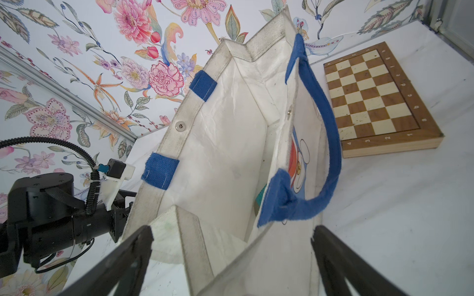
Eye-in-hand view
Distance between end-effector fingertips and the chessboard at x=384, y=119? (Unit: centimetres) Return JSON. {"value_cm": 33.2}
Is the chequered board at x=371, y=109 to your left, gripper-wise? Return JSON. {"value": false}
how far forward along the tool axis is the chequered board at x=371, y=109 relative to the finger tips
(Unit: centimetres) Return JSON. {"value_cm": 23.5}
